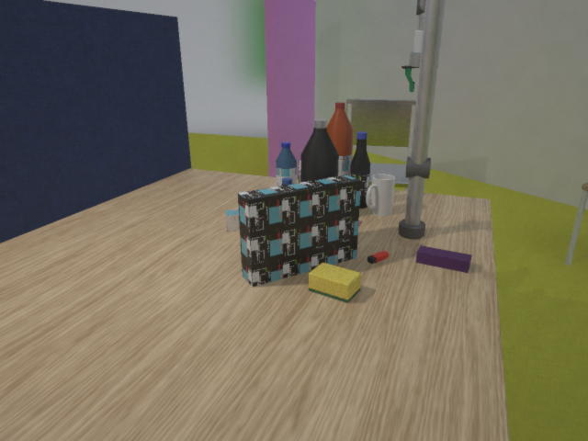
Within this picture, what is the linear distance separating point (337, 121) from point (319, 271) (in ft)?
1.984

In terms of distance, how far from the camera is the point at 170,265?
0.982m

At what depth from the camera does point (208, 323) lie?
76.9 centimetres

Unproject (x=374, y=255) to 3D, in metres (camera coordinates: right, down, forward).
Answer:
(0.185, 0.081, 0.988)

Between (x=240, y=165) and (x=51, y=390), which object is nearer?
(x=51, y=390)

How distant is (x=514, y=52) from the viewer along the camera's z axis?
3.480 m

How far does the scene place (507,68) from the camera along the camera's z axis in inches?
139.76

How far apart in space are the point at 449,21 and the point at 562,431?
362.2 cm

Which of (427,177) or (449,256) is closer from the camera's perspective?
(449,256)

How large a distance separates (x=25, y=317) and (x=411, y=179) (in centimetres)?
88.6

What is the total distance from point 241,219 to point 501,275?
1882 mm

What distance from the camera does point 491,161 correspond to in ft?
12.601

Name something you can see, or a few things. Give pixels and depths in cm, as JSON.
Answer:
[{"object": "sponge", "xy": [334, 282], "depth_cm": 83.1}, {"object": "box", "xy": [298, 227], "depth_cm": 90.0}]

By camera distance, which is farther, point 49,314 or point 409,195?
point 409,195

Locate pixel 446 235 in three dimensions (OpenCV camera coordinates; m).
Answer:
(0.403, 0.040, 1.139)

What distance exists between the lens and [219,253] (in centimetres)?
104.5

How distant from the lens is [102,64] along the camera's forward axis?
1333 millimetres

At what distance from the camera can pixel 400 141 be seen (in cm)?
261.4
